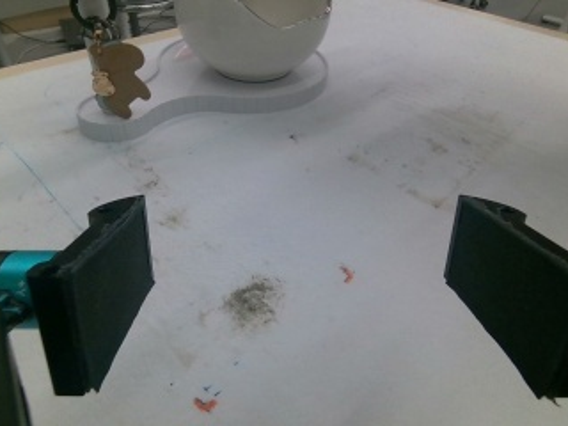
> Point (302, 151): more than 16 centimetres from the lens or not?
yes
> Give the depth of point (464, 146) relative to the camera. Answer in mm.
Around 324 millimetres.
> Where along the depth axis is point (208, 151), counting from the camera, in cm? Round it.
29 centimetres from the camera.
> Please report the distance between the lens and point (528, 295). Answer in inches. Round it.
3 inches.
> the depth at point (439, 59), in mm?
Depth: 469 millimetres.
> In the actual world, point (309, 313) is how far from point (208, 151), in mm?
That's roughly 151 millimetres.
